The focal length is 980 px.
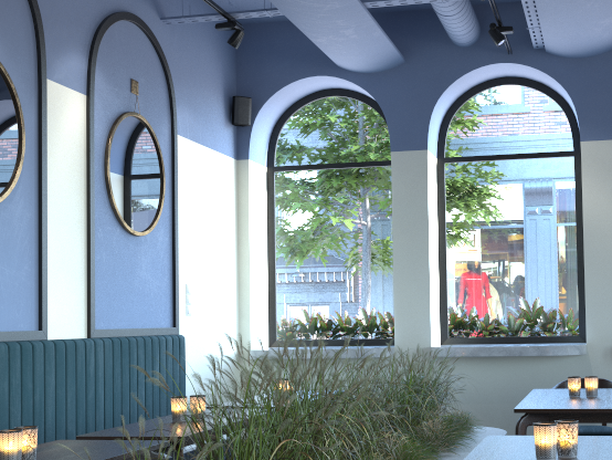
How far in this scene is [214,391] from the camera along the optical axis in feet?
26.8

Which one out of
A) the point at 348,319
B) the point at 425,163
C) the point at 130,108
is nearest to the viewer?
the point at 130,108

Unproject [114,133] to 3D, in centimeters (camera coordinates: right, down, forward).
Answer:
(-125, -63, 668)

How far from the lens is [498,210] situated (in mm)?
8641

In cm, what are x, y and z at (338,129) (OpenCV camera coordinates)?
(31, -92, 915)

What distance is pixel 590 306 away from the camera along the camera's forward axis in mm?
7848

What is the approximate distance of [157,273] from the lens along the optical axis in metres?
7.25

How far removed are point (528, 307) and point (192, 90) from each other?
3403mm

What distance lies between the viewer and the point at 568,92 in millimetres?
8060

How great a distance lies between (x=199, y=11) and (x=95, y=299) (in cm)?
292

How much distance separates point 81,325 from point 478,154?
4.08 metres

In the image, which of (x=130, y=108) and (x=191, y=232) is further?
(x=191, y=232)

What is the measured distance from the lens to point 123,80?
6.90 meters

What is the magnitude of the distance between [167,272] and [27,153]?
1898 mm

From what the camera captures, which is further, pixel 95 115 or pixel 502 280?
pixel 502 280

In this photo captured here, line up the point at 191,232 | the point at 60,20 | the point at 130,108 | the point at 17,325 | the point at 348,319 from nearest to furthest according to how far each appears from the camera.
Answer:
the point at 17,325
the point at 60,20
the point at 130,108
the point at 191,232
the point at 348,319

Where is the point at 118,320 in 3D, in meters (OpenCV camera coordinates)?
(-1.24, 0.60, 6.66)

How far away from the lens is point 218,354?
8262 millimetres

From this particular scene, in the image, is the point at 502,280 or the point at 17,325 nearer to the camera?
the point at 17,325

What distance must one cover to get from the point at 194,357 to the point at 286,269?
166 centimetres

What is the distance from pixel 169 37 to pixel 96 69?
121 cm

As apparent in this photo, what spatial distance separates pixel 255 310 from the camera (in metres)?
8.86

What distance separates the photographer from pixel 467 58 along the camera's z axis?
27.4 feet
